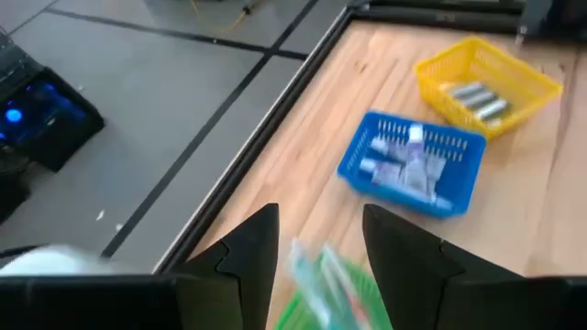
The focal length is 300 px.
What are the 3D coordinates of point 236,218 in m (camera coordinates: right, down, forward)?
(-0.089, 0.076, 0.443)

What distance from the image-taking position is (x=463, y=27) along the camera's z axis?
53.9 centimetres

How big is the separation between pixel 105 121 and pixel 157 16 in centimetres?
133.0

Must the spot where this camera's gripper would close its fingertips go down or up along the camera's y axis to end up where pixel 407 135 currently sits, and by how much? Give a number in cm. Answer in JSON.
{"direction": "up", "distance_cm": 6.4}

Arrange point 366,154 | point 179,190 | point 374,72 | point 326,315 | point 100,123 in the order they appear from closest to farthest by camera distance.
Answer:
point 326,315, point 366,154, point 374,72, point 179,190, point 100,123

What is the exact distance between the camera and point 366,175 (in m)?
0.42

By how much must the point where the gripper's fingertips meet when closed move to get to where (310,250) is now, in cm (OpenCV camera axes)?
(0.9, 9.0, 28.0)

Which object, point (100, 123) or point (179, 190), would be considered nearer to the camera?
point (179, 190)

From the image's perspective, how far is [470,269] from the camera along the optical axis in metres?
0.06

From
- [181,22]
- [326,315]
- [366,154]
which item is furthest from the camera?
[181,22]

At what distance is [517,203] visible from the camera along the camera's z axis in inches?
14.15

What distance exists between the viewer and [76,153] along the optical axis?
77.68 inches

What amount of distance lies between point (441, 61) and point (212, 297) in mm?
505

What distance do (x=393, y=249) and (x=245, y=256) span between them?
4.0 centimetres

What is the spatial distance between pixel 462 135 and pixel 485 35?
28.0 centimetres

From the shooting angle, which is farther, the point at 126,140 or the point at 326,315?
the point at 126,140

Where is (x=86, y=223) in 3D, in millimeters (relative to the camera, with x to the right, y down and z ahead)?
(-1157, 307, 1627)

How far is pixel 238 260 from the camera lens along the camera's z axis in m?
0.07

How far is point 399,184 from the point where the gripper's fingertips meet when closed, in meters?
0.31

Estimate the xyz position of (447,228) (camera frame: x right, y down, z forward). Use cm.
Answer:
(18.6, 7.5, 36.4)

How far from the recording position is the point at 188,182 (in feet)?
5.31

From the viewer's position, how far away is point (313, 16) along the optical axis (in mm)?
2227

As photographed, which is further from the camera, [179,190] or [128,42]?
[128,42]

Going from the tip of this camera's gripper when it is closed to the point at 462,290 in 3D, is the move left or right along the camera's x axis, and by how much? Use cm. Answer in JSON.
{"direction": "right", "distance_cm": 2.0}

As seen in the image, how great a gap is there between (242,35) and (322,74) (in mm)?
1985

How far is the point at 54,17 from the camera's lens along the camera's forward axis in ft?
10.99

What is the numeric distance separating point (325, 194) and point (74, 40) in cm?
359.2
